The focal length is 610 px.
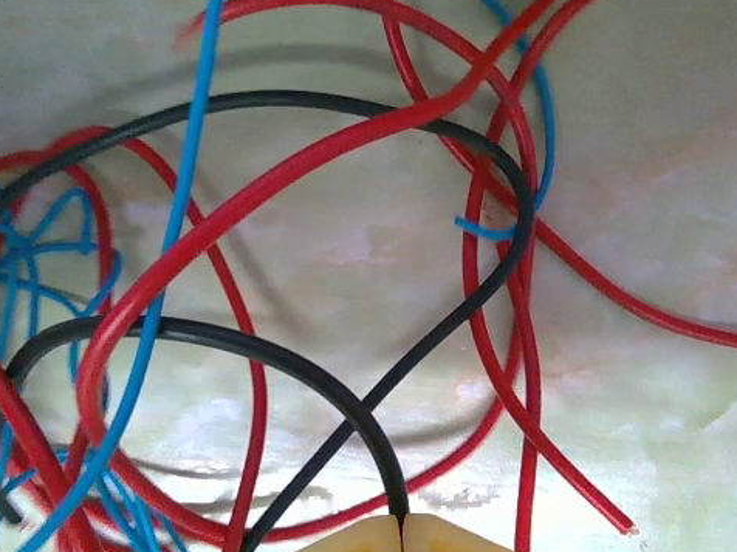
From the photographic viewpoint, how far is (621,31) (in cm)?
13.0

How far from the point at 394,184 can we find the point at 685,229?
66mm

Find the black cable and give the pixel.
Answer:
(364, 412)

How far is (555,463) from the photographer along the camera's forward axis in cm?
14.0

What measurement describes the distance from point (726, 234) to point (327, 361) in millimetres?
96

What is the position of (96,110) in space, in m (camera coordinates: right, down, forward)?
(-0.067, -0.040, 0.152)

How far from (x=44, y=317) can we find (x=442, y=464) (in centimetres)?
11.0

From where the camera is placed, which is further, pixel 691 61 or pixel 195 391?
pixel 195 391

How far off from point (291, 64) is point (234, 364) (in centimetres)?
7.4

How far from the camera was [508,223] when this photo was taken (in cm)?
13.9

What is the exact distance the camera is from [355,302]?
146 millimetres

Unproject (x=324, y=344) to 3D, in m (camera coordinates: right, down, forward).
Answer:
(-0.011, 0.017, 0.149)

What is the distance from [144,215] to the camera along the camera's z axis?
0.153 m

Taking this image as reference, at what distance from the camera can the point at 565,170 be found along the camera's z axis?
13.5cm

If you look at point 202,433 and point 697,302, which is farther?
point 202,433

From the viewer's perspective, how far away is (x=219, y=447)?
6.16 inches

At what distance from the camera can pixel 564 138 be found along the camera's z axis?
0.441 feet
